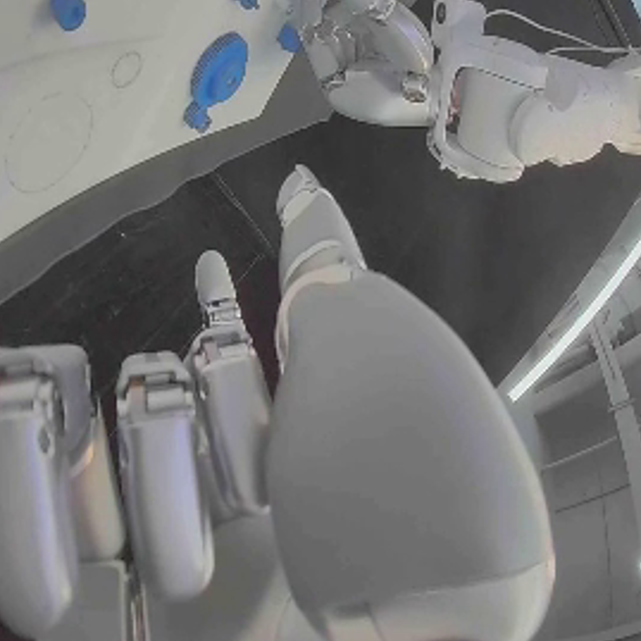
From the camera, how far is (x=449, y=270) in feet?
3.548

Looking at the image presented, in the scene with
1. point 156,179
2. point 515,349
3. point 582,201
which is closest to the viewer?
point 156,179

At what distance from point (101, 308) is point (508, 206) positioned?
4.037ft

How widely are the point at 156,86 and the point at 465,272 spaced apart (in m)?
1.088

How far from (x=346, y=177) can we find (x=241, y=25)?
30.64 inches

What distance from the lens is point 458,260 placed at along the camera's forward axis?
106.2cm

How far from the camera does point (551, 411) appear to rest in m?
2.153

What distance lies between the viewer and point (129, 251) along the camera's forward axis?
2.417 ft

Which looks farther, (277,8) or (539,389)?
(539,389)

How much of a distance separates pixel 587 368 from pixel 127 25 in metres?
3.047

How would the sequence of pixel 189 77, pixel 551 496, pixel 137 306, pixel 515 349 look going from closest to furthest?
pixel 189 77 < pixel 137 306 < pixel 515 349 < pixel 551 496

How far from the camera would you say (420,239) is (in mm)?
1048

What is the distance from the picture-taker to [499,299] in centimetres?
110.0

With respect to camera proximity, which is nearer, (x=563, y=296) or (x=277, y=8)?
(x=277, y=8)

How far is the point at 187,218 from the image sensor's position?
89.8 centimetres

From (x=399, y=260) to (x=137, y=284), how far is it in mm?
822

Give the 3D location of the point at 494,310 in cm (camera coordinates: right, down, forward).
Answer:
(66.0, -2.9, 112.0)

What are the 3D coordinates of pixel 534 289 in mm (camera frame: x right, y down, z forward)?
(817, -94, 1067)

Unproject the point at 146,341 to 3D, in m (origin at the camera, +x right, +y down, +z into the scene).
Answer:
(-0.414, 0.041, 0.696)

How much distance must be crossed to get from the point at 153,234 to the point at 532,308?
1331mm

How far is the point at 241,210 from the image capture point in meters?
1.047

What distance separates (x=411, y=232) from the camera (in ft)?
3.415
